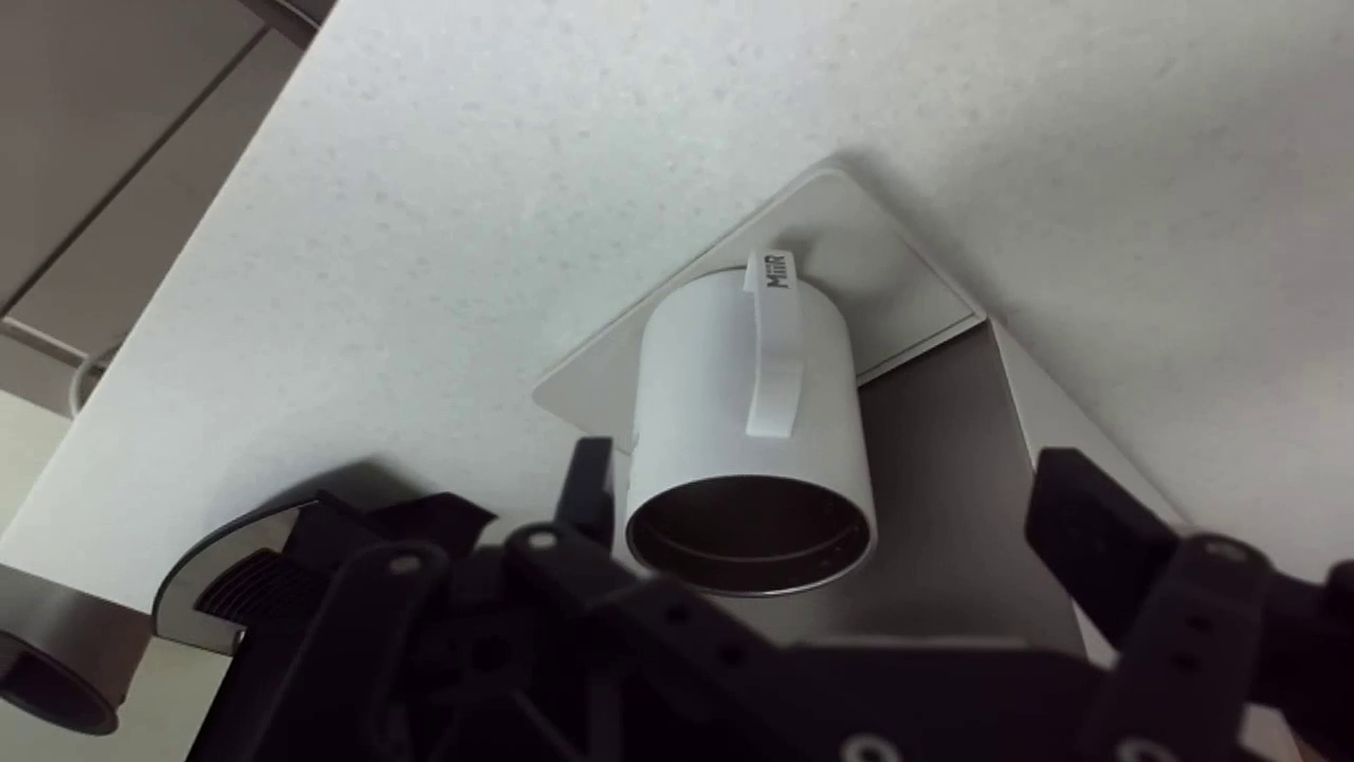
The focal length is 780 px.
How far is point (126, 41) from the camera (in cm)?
89.5
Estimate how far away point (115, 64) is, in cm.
87.2
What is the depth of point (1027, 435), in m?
0.277
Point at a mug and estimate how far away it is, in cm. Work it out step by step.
Pixel: (749, 501)
Endpoints: (714, 273), (760, 593)
Span in pixels = sqrt((760 - 714)^2 + (593 - 273)^2) = 323 px
Physical span: about 12.3 cm
Depth = focal length * physical span / span in pixels = 780 * 12.3 / 323 = 29.7 cm
